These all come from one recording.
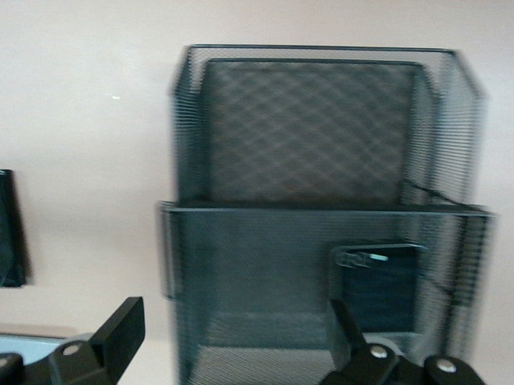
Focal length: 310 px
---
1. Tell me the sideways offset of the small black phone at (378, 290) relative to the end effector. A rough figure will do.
Right: 0.11 m
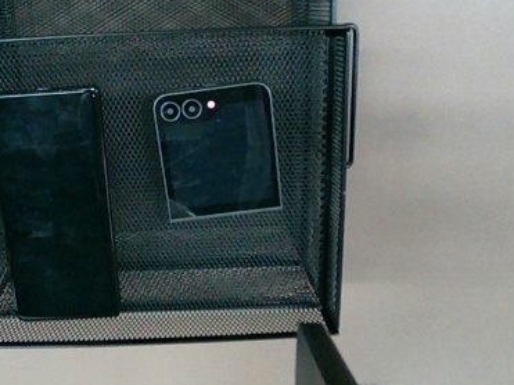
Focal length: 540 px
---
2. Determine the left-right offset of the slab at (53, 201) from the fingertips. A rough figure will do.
Left: 0.07 m
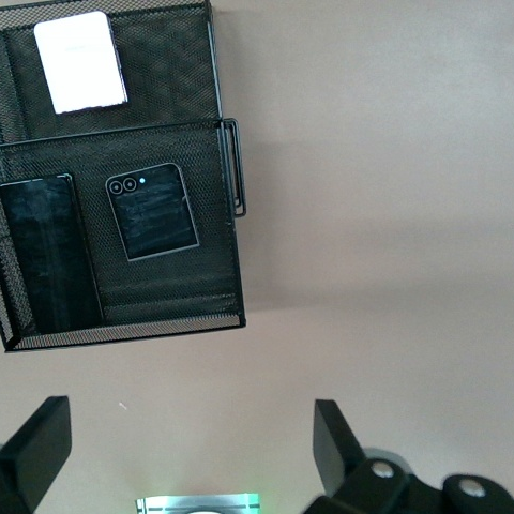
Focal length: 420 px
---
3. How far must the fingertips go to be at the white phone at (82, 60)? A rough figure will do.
0.37 m
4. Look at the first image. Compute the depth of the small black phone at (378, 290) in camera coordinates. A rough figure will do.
0.26 m
